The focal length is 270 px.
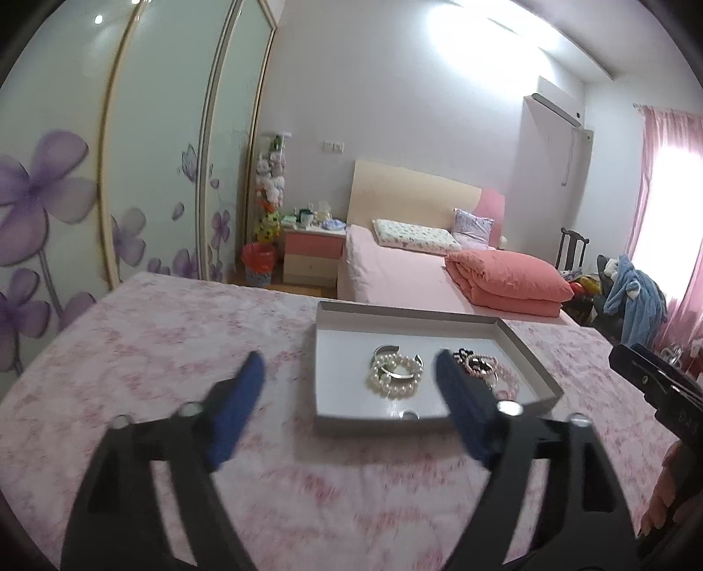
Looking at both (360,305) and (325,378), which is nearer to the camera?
(325,378)

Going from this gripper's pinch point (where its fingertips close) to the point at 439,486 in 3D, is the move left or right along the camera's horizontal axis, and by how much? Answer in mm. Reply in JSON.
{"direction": "right", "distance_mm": 81}

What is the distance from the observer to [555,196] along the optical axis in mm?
2265

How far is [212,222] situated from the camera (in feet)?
5.004

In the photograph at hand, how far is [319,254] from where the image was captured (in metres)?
2.042

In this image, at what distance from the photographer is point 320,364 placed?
1.051 ft

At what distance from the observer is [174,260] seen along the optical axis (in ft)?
3.802

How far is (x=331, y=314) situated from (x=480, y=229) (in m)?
2.213

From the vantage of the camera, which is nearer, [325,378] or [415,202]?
[325,378]

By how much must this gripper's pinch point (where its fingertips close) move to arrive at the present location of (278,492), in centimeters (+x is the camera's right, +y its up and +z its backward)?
(-5.8, -13.2, -3.5)

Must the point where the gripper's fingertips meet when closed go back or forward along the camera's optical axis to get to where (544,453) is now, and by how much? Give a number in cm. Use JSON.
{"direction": "back", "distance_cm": 7.2}

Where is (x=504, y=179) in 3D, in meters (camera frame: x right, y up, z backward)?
(1.512, 1.049, -2.193)

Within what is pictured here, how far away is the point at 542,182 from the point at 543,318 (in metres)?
1.868

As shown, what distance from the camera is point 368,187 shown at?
2.133m

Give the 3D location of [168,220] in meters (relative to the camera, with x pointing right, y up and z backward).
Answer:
(-0.865, 0.313, -1.044)

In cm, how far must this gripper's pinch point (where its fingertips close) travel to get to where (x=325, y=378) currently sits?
18.7

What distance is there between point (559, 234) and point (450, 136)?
178.4 centimetres

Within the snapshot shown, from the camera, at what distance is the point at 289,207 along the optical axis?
2.214 m

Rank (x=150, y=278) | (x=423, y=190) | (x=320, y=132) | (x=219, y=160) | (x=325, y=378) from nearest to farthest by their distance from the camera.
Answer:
(x=325, y=378), (x=150, y=278), (x=219, y=160), (x=320, y=132), (x=423, y=190)

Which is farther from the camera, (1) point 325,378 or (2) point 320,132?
(2) point 320,132

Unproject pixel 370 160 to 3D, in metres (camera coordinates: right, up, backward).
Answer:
(0.168, 1.057, -2.098)

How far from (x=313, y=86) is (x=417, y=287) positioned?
6.036 feet

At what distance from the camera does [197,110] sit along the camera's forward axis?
100.8 centimetres

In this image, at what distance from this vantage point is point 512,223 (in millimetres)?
2378

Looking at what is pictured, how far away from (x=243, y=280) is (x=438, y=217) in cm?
174.0

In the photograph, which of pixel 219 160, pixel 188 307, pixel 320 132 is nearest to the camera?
pixel 188 307

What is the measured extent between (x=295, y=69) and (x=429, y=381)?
245.9 centimetres
